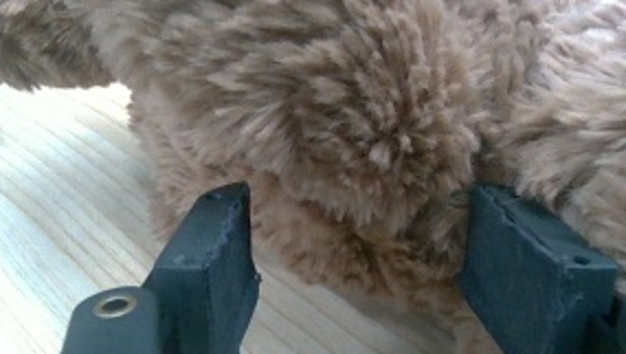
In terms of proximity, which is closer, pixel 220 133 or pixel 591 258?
pixel 591 258

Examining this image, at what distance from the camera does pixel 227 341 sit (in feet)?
0.244

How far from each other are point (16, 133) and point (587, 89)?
0.899 feet

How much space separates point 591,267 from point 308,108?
0.051m

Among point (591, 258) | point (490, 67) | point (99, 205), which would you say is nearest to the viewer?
point (591, 258)

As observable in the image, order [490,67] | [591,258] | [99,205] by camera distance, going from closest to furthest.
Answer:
[591,258] → [490,67] → [99,205]

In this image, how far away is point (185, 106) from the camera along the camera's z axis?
8.8 centimetres

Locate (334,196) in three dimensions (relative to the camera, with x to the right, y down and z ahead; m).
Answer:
(0.004, 0.004, 0.089)

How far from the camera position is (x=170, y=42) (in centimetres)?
8.5

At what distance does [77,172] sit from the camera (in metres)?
0.230

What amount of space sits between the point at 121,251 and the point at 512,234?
0.158 metres

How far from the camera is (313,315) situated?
0.533ft

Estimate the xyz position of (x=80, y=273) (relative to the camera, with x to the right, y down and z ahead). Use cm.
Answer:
(-8.9, 3.7, 18.3)

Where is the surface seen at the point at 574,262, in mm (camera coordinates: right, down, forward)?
(36, 12, 65)

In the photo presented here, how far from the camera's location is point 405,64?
0.268 feet

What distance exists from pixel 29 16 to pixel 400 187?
4.72 inches

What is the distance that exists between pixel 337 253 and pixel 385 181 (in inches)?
0.78

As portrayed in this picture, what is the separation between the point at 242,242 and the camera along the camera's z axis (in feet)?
0.282

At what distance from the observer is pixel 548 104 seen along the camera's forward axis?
8.3 centimetres

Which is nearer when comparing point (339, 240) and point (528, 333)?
point (528, 333)

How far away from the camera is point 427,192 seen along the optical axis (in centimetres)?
8.8
